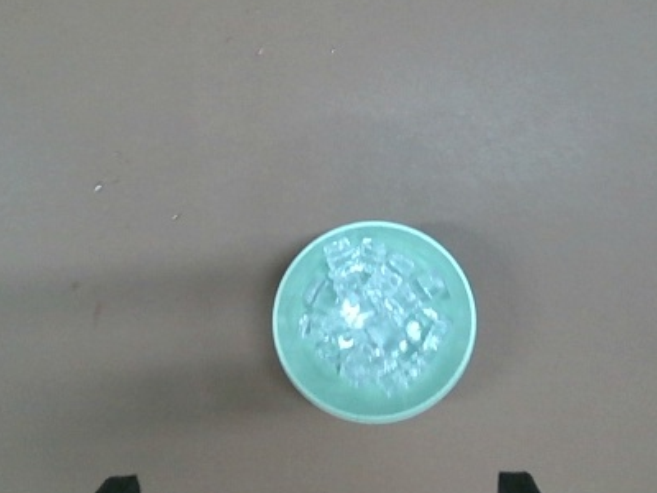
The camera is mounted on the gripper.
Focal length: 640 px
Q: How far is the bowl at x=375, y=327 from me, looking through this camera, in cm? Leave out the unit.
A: 44.7
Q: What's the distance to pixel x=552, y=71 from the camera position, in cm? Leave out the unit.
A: 45.0
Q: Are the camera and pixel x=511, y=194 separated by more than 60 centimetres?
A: no
